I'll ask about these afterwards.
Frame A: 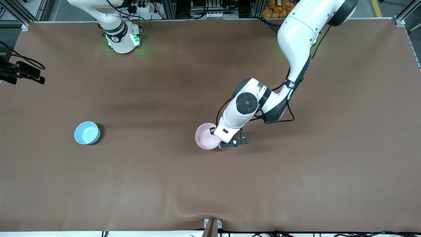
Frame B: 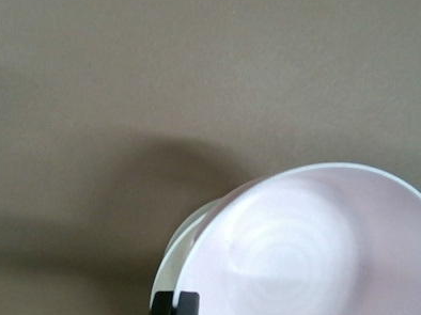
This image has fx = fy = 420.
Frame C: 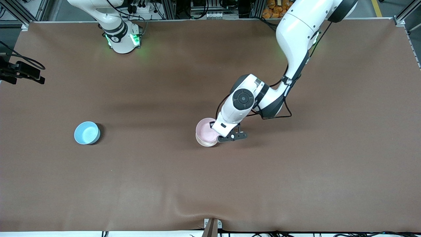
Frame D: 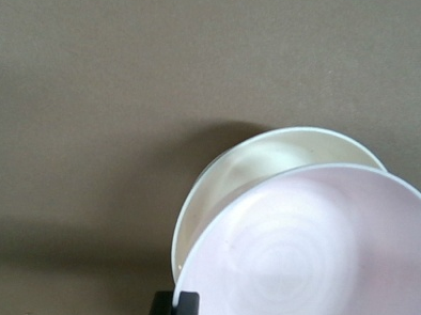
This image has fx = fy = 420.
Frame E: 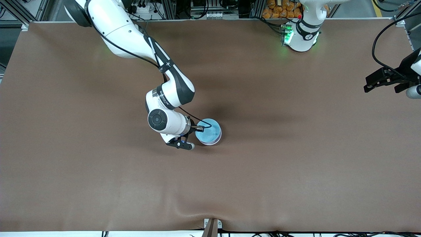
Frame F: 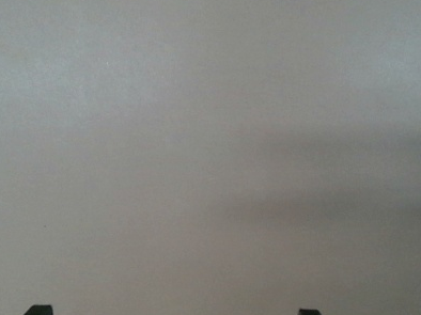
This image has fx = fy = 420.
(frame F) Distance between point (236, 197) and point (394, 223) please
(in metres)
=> 0.239 m
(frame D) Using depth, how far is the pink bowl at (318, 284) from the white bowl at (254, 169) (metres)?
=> 0.068 m
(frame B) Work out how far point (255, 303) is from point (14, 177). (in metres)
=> 0.143 m
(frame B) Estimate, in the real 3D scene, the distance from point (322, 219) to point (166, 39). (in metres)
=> 0.125 m
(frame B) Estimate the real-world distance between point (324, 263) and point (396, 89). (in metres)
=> 0.121 m
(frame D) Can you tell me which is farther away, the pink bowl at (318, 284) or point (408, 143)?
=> point (408, 143)
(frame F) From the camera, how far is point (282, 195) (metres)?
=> 0.608 m
